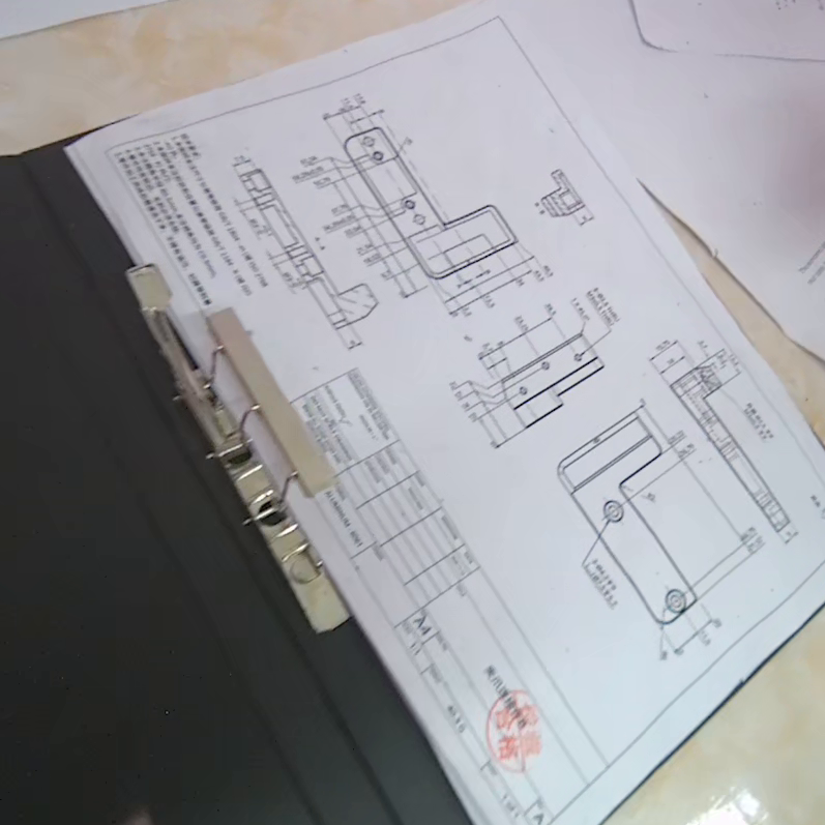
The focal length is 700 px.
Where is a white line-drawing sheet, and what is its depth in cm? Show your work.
Pixel: (541, 445)
Edge pixels: (306, 63), (703, 719)
Apparent span = √((703 - 306)² + (719 - 63)²) = 767 px
Actual span ≈ 30.1 cm
Depth = focal length · actual span / apparent span = 700 · 30.1 / 767 = 27.5 cm
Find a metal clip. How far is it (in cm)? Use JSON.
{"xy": [262, 424], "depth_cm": 23.5}
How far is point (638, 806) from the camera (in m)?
0.246
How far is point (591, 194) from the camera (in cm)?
32.3
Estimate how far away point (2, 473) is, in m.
0.221
